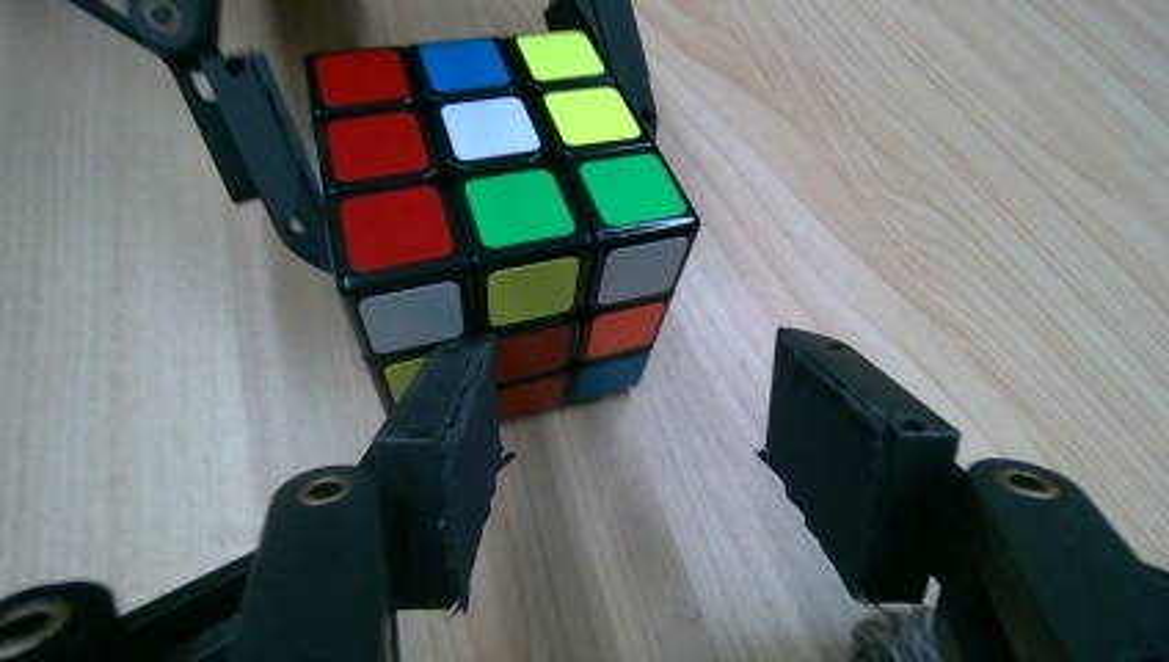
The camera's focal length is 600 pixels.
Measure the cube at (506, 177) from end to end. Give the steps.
True span: about 7.5 cm
Edges: (487, 39), (540, 413)
Span in the image = sqrt((540 - 487)^2 + (413 - 39)^2) = 378 px
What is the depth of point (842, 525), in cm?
7.7
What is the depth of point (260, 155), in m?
0.100
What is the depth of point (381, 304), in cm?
7.5
